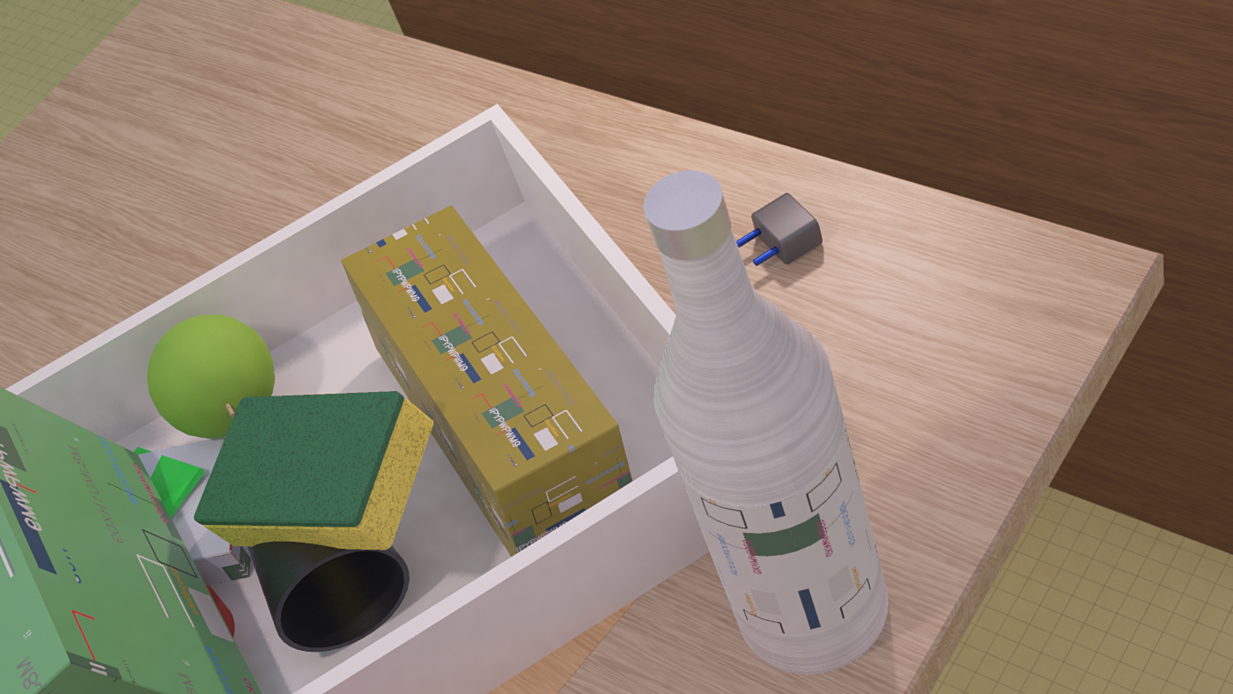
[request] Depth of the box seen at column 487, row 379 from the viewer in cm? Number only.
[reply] 92.6
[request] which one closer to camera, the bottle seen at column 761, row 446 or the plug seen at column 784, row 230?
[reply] bottle
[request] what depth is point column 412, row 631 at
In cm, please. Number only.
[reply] 84.9
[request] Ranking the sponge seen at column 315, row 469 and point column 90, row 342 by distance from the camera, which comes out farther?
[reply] point column 90, row 342
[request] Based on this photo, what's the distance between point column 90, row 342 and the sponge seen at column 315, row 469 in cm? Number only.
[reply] 21.8
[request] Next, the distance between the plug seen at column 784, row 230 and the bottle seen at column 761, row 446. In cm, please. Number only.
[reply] 31.9
